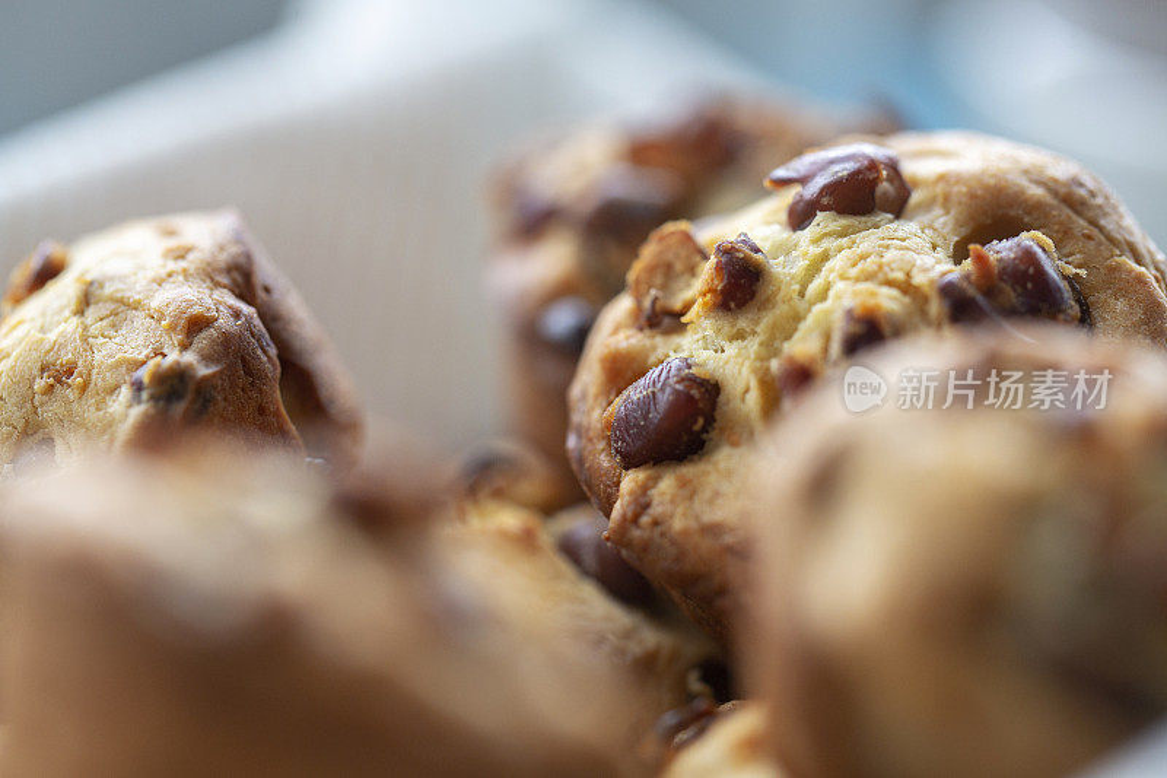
Q1. Compute the depth of the chocolate chip muffin located at x=606, y=228 in camera coordinates. Measure in centimeters. Digits only.
A1. 23.4

Q2. Longest side of the chocolate chip located at x=1013, y=285 — how long? Measure in centimeters. Digits only.
A2. 1.0

